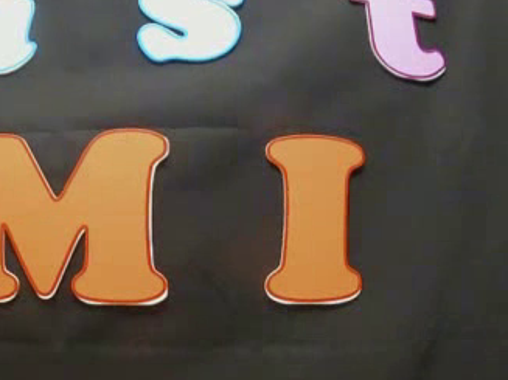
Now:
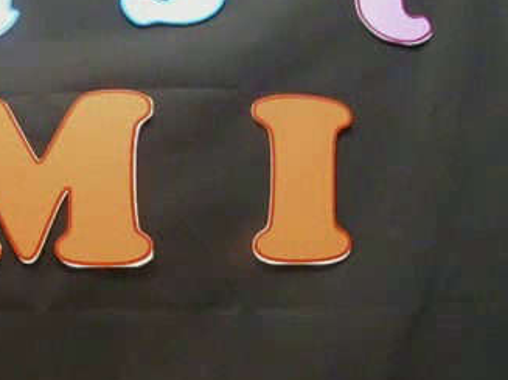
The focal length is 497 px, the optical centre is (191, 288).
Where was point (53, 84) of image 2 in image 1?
[71, 120]
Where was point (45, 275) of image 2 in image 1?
[62, 310]
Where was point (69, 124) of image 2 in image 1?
[86, 163]
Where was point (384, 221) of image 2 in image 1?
[395, 260]
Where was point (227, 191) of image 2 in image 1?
[241, 231]
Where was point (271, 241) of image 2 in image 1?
[283, 280]
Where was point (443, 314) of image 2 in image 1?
[450, 350]
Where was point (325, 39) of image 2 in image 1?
[339, 76]
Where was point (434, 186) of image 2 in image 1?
[444, 225]
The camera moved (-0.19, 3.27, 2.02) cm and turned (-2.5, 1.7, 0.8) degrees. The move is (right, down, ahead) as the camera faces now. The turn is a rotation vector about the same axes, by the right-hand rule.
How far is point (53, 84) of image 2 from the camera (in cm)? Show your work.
Same point in image 1: (71, 120)
Lens distortion: too large to triangulate
Depth by eye ≈ 72.0 cm
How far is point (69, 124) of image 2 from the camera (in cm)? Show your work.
Same point in image 1: (86, 163)
Lens distortion: too large to triangulate
Depth by eye ≈ 72.0 cm
